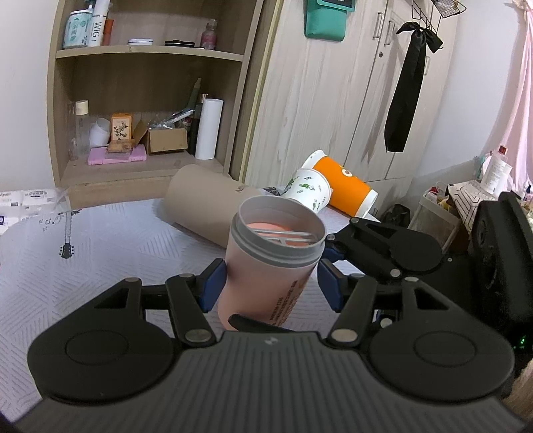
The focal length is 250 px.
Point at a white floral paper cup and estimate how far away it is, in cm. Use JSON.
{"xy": [307, 193], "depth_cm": 34.3}
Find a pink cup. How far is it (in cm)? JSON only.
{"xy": [266, 283], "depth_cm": 13.9}
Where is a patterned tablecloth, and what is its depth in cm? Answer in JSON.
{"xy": [99, 266], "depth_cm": 20.8}
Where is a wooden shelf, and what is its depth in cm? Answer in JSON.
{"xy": [140, 99], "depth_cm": 68.5}
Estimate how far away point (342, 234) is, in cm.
19.3
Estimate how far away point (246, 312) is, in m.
0.155
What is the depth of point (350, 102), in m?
0.705
